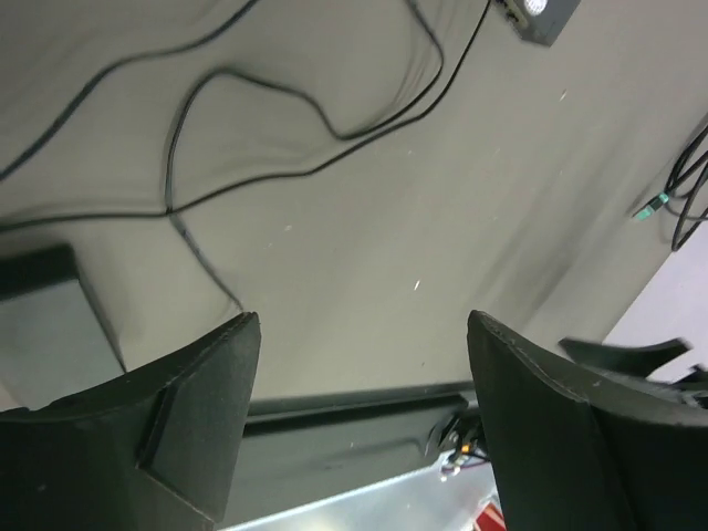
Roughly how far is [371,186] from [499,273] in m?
0.207

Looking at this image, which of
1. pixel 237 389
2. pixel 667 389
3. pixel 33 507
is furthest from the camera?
pixel 667 389

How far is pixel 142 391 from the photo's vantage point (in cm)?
8.0

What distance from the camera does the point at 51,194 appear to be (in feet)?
0.600

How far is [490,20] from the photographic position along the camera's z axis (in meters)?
0.259

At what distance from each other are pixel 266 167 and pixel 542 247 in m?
0.325

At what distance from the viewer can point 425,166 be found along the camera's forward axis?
29.5 centimetres

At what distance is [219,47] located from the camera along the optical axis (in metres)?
0.188

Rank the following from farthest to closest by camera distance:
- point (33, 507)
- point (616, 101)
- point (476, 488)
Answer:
point (476, 488), point (616, 101), point (33, 507)

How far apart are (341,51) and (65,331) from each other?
7.29 inches

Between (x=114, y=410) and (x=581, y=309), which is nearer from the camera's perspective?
(x=114, y=410)

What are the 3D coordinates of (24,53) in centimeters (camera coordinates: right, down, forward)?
(-12.1, -7.7, 15.5)

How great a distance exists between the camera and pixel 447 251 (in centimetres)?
36.0

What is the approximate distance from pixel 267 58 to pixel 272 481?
1.165 ft

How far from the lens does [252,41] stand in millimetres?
194

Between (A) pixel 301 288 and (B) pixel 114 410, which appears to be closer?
(B) pixel 114 410

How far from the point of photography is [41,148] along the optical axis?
173 mm

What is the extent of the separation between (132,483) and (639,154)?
0.536 m

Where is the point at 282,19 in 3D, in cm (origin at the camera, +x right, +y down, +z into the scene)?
(-3.5, -11.3, 19.6)

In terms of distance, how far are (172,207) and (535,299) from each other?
0.426 meters

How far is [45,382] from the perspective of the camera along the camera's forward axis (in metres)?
0.193

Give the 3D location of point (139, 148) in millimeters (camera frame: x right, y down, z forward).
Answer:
(-99, -53, 193)
